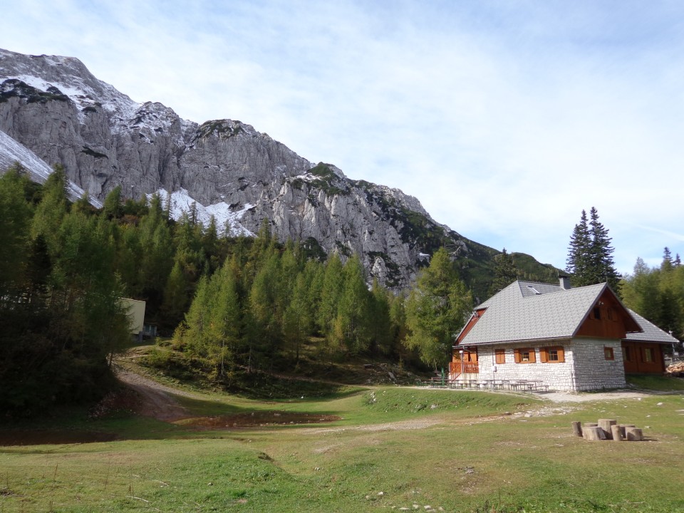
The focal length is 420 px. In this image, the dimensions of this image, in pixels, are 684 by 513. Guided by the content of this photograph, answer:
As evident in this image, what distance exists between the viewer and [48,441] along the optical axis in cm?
2120

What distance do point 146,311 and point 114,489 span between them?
6908 centimetres

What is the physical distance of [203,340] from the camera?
164ft

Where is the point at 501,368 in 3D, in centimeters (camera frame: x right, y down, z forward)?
(1374, 968, 3634)

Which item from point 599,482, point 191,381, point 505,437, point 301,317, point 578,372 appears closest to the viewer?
point 599,482

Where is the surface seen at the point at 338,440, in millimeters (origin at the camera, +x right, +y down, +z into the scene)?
(-136, 7801, 17844)

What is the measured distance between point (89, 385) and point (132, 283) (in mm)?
39223

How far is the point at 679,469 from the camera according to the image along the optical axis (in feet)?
34.4

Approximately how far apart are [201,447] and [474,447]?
10519 mm

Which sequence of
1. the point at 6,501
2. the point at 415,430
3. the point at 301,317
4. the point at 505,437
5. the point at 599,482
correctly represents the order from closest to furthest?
the point at 6,501
the point at 599,482
the point at 505,437
the point at 415,430
the point at 301,317

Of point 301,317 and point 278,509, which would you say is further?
point 301,317

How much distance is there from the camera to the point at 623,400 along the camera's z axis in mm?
25812

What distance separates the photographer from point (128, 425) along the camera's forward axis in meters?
26.8

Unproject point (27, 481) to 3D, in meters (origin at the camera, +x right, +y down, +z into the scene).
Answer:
(-6.94, 4.96, 9.30)

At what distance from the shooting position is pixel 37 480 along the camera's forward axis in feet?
31.0

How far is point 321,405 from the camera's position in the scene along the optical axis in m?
37.9

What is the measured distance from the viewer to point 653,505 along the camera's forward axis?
8.54 m

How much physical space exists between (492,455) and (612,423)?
5479mm

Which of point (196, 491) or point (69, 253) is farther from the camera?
point (69, 253)

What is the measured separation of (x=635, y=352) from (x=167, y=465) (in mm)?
41911

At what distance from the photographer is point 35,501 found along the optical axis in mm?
7918

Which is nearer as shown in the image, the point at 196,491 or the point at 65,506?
the point at 65,506

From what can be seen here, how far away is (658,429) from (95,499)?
63.7 ft
